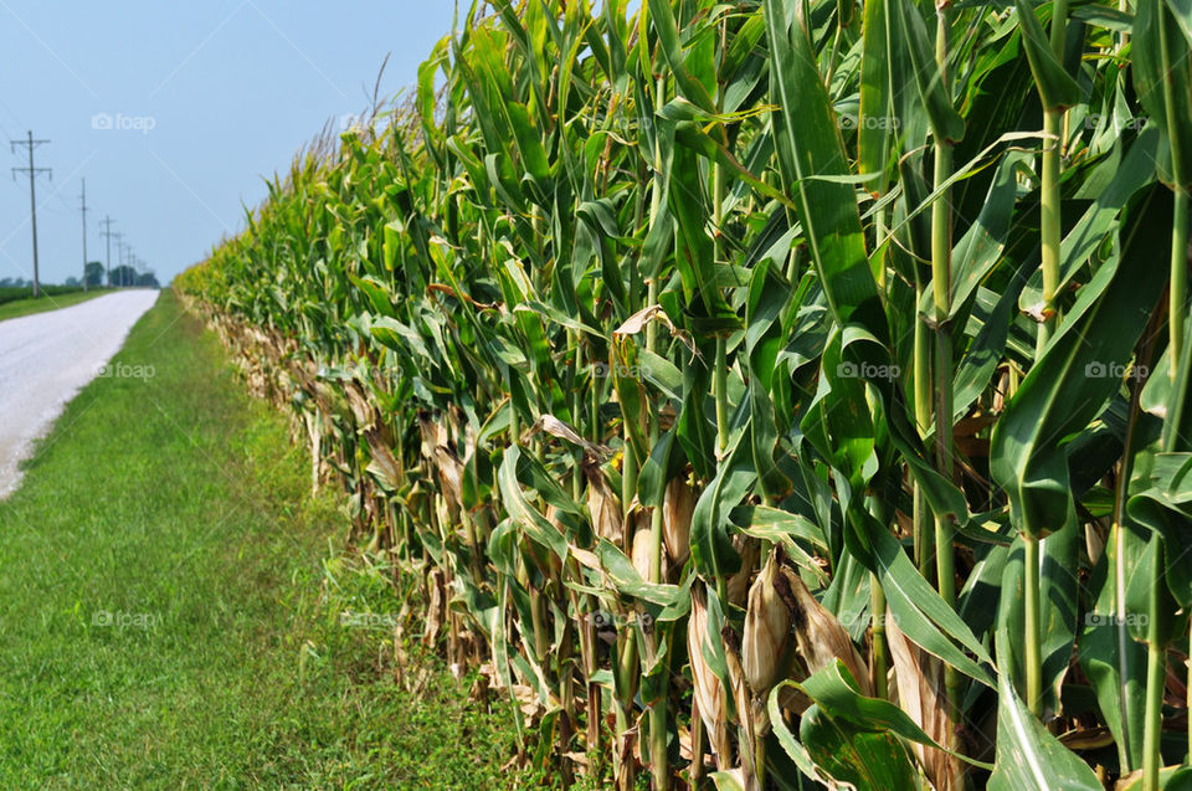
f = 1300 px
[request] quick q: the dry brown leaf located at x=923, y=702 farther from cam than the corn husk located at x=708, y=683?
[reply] No
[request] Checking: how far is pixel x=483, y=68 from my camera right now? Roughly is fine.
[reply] 8 feet
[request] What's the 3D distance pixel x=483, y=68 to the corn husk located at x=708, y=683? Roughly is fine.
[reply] 4 feet
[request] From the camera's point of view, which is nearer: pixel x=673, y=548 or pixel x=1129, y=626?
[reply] Pixel x=1129, y=626
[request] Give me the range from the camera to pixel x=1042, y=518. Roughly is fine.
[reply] 5 feet
